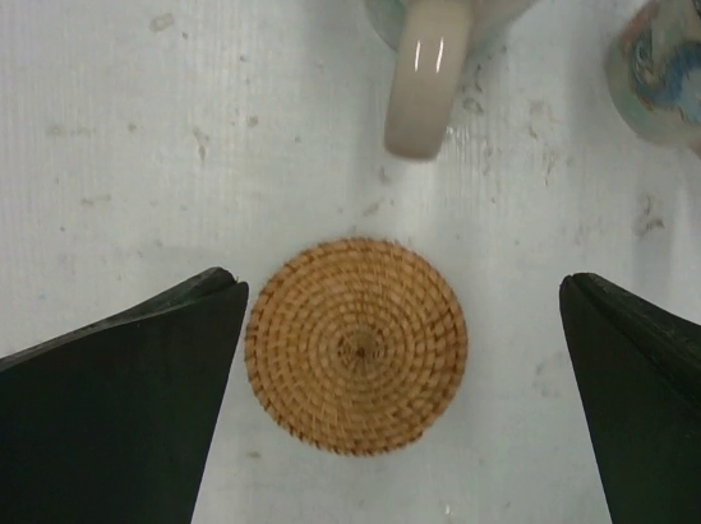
**To avoid the small dark brown round coaster at column 356, row 332, does the gripper go right or left?**
right

**Along the gripper's pointing axis, does a displacement of 7 cm bring the fingertips beyond the plane level with the small dark brown round coaster at column 356, row 332? (Y/N)**
Y

